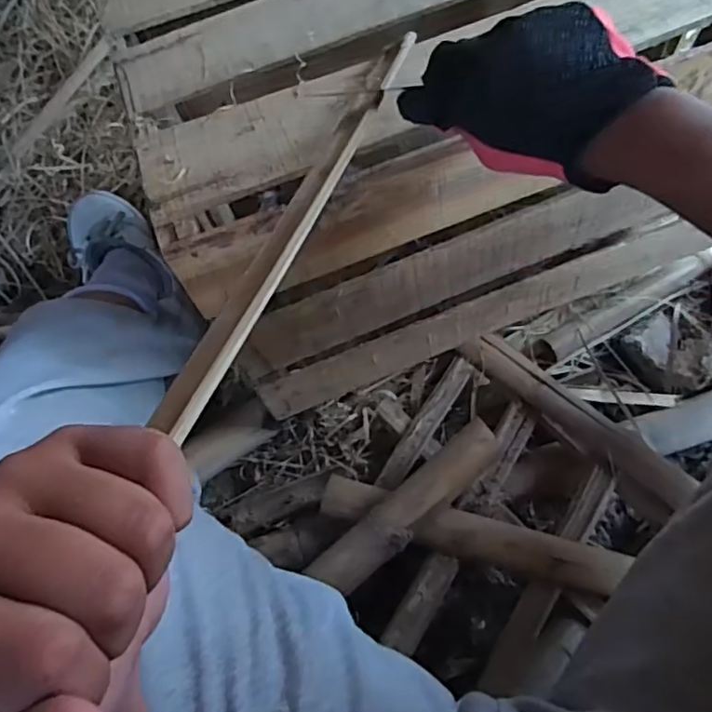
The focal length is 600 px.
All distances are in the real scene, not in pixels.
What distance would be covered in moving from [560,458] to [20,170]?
0.86 meters

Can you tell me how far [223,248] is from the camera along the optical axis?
1.386 ft

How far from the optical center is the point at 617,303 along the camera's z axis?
0.76 m

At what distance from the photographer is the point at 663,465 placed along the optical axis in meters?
0.63

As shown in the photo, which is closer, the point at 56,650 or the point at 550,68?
the point at 56,650

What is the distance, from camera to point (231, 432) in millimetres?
770

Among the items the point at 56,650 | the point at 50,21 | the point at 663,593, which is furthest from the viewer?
the point at 50,21

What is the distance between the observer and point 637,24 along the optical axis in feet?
1.42

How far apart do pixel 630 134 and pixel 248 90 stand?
30.0 centimetres

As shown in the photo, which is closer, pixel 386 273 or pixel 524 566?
pixel 386 273

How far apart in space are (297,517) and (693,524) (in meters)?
0.42

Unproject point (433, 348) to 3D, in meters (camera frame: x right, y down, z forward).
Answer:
(0.092, -0.013, 0.710)

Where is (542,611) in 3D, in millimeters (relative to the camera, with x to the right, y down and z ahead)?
(185, 249, 619)

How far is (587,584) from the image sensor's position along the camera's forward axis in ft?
1.99

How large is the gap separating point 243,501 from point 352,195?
43.7cm

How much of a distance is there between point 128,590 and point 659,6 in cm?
52.1

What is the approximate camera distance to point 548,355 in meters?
0.76

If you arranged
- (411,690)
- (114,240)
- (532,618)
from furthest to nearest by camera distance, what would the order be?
(114,240) → (532,618) → (411,690)

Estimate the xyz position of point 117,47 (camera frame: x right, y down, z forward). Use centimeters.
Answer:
(-21.6, -28.3, 52.6)

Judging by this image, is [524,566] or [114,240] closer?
[524,566]

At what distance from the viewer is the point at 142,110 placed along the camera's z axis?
18.47 inches

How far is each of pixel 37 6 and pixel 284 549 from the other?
892mm

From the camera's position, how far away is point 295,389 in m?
0.66
